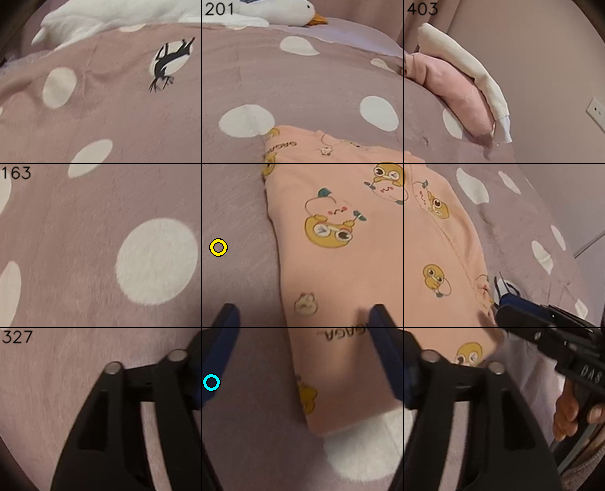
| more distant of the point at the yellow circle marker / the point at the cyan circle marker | point at the yellow circle marker |
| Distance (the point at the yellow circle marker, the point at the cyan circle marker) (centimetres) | 11 |
